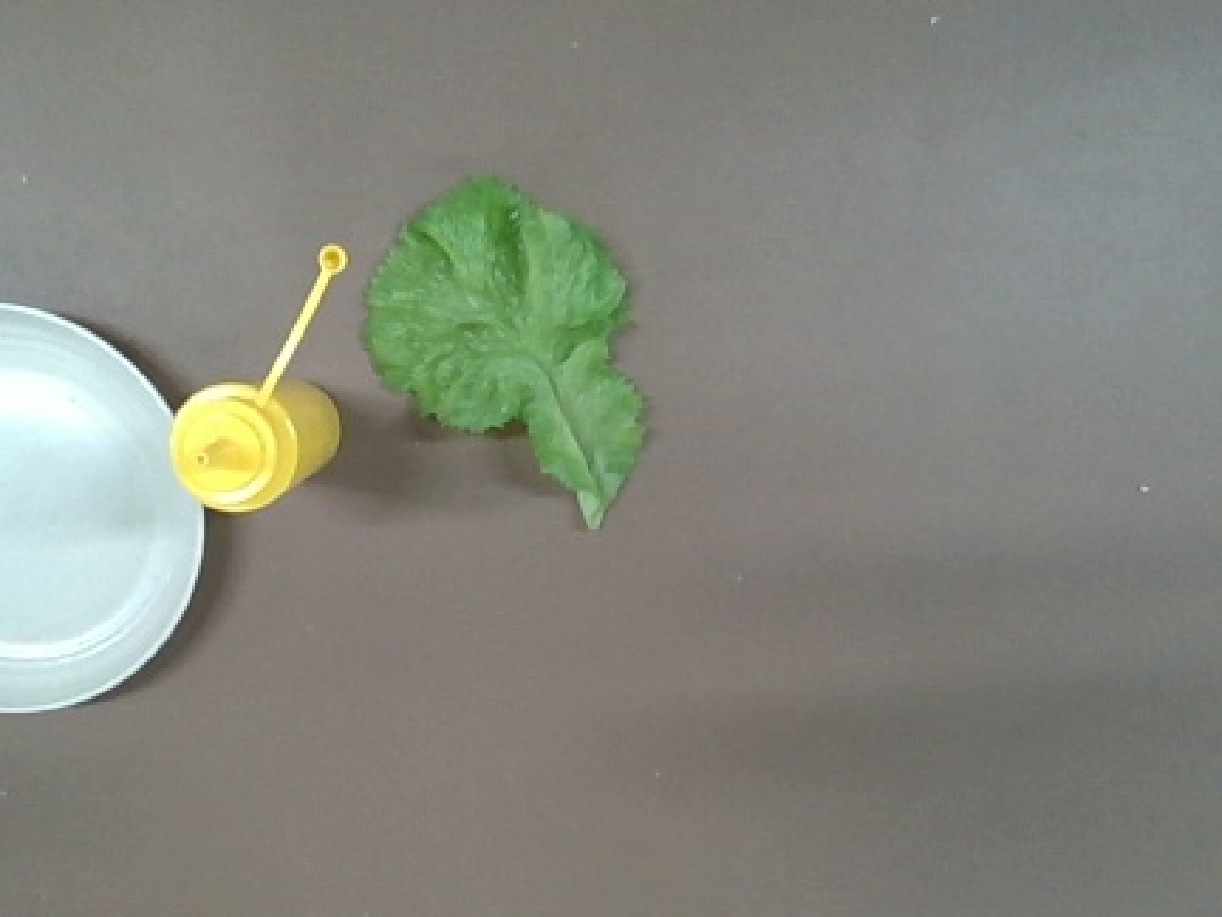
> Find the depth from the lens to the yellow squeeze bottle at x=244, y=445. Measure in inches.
Estimated at 15.5 in.
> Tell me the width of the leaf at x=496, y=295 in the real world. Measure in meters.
Best guess: 0.141 m.
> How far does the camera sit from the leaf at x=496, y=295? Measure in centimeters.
Depth: 51.1 cm.
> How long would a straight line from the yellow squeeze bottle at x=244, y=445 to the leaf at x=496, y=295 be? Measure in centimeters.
My estimate is 17.0 cm.
